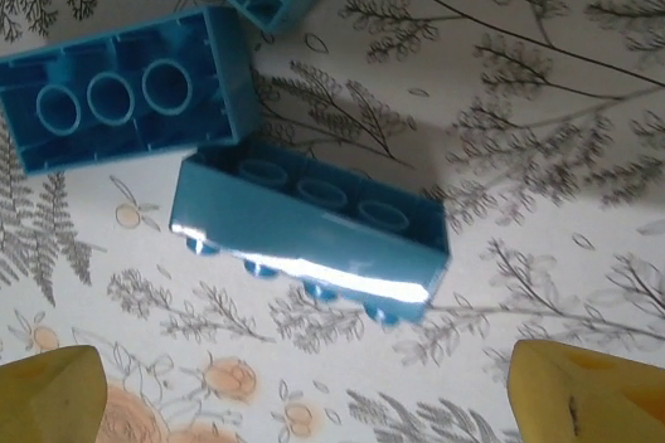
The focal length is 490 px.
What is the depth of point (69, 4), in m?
0.140
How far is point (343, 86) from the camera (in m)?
0.130
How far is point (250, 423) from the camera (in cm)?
17.3
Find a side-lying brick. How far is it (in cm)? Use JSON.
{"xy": [310, 235], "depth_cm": 11.0}
